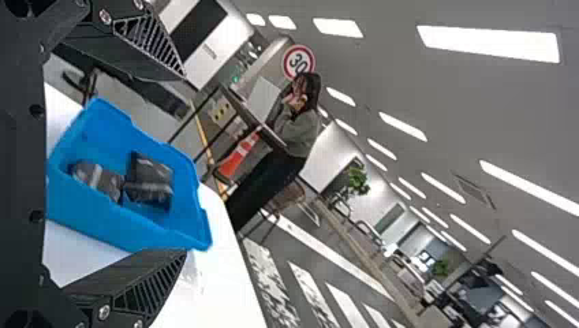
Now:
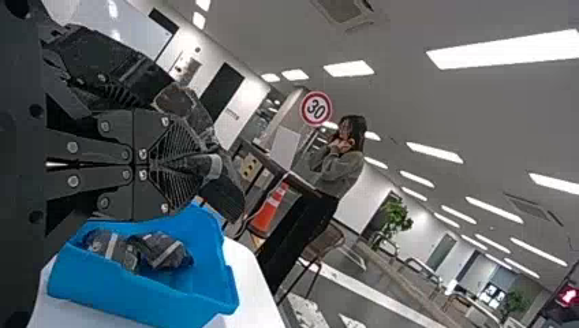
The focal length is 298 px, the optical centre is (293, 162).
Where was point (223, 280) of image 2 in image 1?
[198, 221]
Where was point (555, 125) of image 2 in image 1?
[513, 120]
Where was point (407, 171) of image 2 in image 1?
[374, 140]
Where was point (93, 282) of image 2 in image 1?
[82, 209]
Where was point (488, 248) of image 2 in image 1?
[430, 220]
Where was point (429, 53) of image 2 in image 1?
[419, 28]
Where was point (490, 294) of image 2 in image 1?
[422, 259]
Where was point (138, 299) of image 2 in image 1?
[123, 229]
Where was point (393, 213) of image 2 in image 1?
[354, 178]
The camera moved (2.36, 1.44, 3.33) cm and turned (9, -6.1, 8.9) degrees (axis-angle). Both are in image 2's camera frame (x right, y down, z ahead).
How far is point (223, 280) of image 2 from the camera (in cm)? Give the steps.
Match in image 1: (198, 221)
Lens distortion: small
Without the rotation = (198, 221) rotated by (-9, 6.1, -8.9) degrees = (242, 281)
Shift in x = 242 − 223 = 19 px
Pixels from centre = 242 − 293 = -51 px
Depth = (focal length × move right − pixels from centre × move ahead) ÷ shift = (298 × 2.36 − (-51) × 3.33) ÷ 19 = (703.28 − (-169.83)) ÷ 19 = 873.11 ÷ 19 = 46.0 cm
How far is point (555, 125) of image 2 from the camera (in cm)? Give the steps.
Match in image 1: (513, 120)
Lens distortion: small
Without the rotation = (513, 120) rotated by (-9, 6.1, -8.9) degrees = (555, 127)
Shift in y = 127 − 125 = 2 px, too small to triangulate
Depth by eye ≈ 275.6 cm
